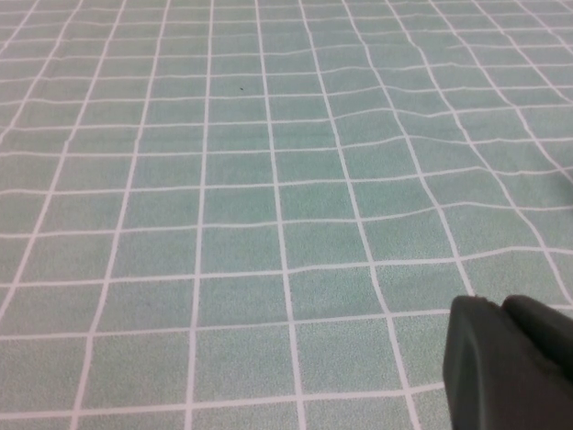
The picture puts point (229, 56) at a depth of 46 cm.
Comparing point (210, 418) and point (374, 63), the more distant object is point (374, 63).
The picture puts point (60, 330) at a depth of 26 cm.
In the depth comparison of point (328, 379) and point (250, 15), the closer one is point (328, 379).
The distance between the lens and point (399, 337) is 25 cm.
